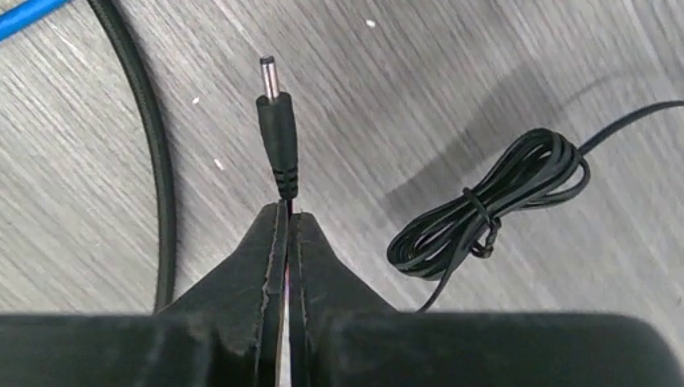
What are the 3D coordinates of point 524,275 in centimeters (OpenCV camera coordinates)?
(6.4, 2.8, 20.9)

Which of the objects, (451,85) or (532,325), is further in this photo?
(451,85)

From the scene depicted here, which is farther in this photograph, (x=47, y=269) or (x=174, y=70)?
(x=47, y=269)

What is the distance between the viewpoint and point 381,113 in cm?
18.1

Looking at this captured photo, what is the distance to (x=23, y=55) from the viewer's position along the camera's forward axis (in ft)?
0.534

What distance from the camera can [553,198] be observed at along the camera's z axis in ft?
0.624

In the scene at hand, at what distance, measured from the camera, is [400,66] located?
0.575ft

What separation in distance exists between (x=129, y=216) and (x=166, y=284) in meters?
0.026

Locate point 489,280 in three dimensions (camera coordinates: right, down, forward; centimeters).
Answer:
(5.2, 3.0, 20.9)

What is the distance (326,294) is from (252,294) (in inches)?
0.45

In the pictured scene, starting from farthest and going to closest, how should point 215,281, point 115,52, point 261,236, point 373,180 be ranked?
point 373,180
point 115,52
point 261,236
point 215,281

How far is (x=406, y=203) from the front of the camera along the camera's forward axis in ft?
0.636

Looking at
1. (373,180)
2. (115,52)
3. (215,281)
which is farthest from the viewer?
(373,180)

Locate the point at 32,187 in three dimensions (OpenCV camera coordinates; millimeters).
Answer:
(-101, -2, 179)

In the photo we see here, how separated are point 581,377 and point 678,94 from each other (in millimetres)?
184

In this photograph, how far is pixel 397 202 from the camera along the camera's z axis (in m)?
0.193

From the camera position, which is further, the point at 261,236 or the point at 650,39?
the point at 650,39

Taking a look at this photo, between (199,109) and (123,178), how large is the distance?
34 mm

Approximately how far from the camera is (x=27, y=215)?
7.21 inches

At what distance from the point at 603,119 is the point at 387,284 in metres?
0.089

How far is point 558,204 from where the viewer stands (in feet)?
0.653

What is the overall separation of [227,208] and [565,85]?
11.5 centimetres

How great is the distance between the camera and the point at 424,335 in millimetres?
35
